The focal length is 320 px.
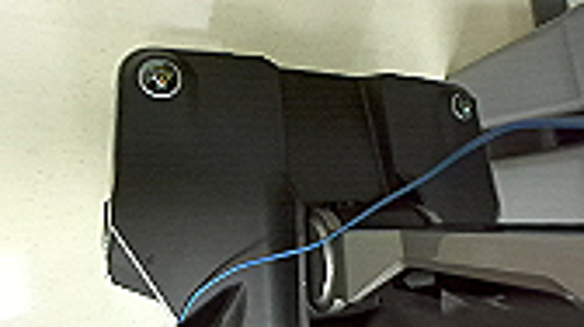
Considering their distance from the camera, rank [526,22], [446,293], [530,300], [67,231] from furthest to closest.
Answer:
[526,22] → [67,231] → [446,293] → [530,300]

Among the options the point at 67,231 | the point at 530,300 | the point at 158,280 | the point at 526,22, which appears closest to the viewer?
the point at 530,300

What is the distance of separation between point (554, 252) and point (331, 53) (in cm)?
75.5

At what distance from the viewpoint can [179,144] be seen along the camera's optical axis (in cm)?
41.6

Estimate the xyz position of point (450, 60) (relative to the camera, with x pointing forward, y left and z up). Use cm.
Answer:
(102.7, -51.5, 33.3)

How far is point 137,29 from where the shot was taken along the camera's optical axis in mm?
689

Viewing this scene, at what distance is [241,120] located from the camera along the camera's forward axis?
448mm

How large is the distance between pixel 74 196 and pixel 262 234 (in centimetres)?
43.0

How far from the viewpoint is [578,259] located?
7.84 inches

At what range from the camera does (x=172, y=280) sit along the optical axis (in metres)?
0.375

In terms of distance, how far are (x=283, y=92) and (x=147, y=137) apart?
223 millimetres

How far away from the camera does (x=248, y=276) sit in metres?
0.396

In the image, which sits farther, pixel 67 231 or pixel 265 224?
pixel 67 231

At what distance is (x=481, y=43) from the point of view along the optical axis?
1.088 metres

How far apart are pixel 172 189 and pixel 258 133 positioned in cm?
13.8

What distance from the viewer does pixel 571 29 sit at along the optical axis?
68.0 centimetres

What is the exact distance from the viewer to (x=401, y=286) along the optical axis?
30.3 cm

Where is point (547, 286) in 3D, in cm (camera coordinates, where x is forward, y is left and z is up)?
(19.7, -16.0, -7.8)

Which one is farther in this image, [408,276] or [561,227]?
[408,276]

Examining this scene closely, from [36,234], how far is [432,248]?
66.8 centimetres

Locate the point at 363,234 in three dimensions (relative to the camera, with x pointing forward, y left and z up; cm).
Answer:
(33.4, -7.6, -7.6)

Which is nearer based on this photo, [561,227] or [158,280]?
[561,227]

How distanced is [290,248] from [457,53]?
95.9 centimetres
